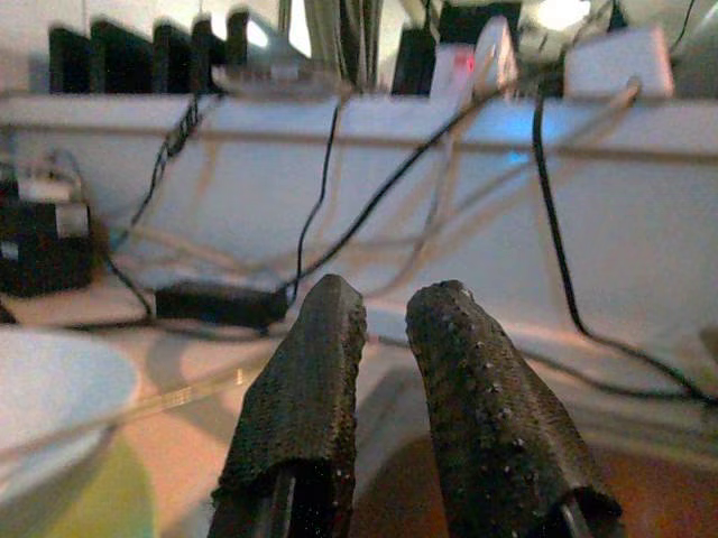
**Question:** Looking from the camera, how much further away is point (481, 81) than point (332, 356)? Answer in m. Number only.
**Answer:** 0.326

**Question:** What distance is point (500, 475) from the camera at? Answer in m. Number only.
**Answer:** 0.058

**Question:** How far does point (257, 31) lie from the point of view of this shot? Answer in m. Number only.
**Answer:** 0.544

**Question:** Could you tell me how far apart point (500, 475) and point (287, 359) really are? Answer in m. Number only.
**Answer:** 0.036

**Question:** Depth of point (287, 359) from the viewer? Answer in m. Number only.
**Answer:** 0.073

**Question:** What's the front-to-back distance from point (408, 407) to point (439, 103), relative to the camera? Answer in m. Number only.
**Answer:** 0.066

